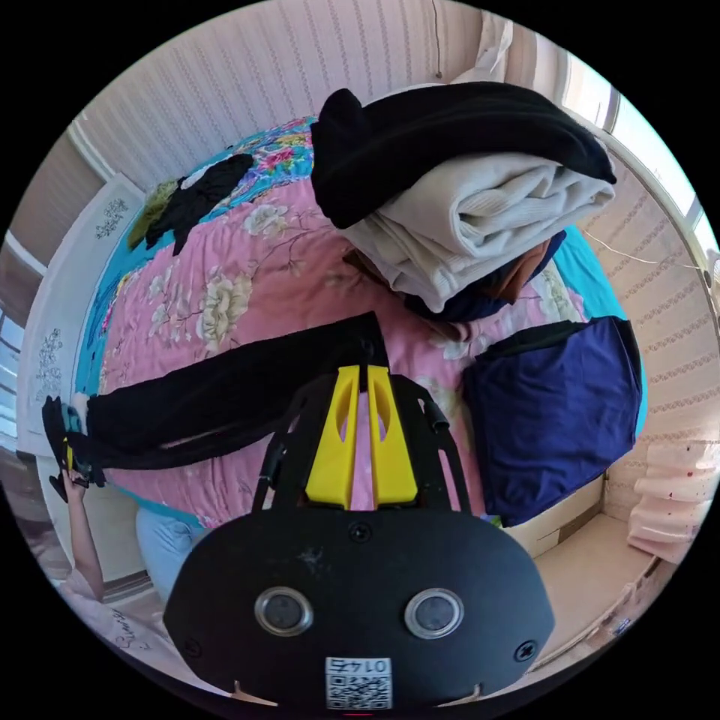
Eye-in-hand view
Depth estimate for the pink floral bedspread located at (x=225, y=292), please.
A) 20.6 centimetres
B) 38.4 centimetres

B

Give me the depth of the black long pants located at (x=225, y=401).
A) 15.8 centimetres
B) 31.2 centimetres

B

What depth would a depth sensor at the camera report for the surface at (x=270, y=404)?
A) 30.5 centimetres
B) 15.7 centimetres

A

Of the surface at (x=238, y=267) and the surface at (x=410, y=429), is the latter farther from the camera?
A) No
B) Yes

A

